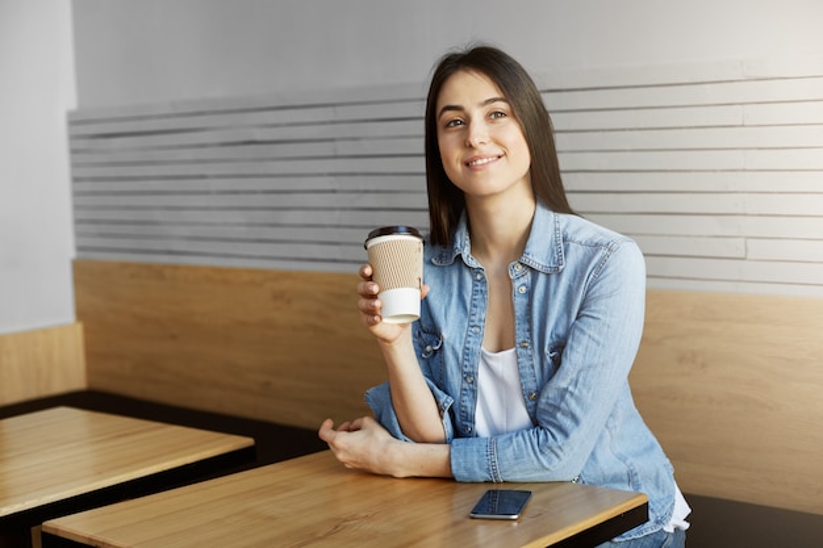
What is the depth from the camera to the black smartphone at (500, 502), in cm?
163.2
